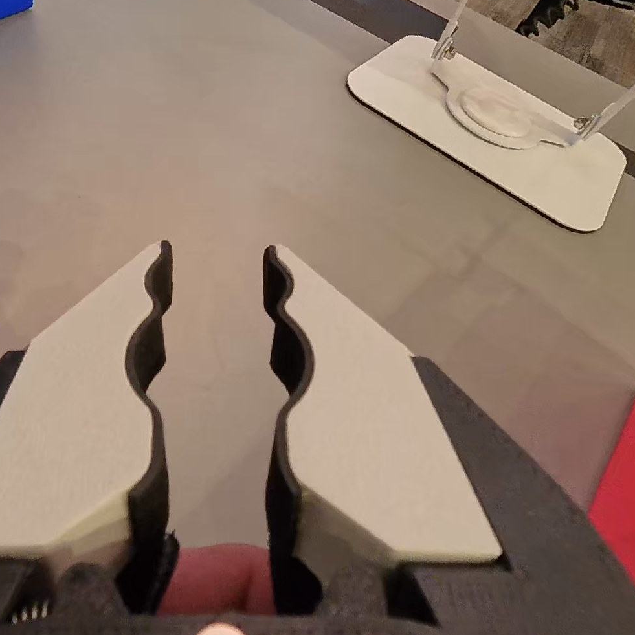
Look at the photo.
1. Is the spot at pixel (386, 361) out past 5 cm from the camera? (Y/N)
Y
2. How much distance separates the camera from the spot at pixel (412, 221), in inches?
Roughly 14 in
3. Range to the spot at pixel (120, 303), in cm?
Roughly 10 cm
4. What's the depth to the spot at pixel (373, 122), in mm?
Roughly 419 mm
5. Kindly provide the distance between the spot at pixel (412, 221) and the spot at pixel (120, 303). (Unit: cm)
Roughly 29 cm
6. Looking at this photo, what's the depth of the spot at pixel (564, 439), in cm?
Roughly 30 cm
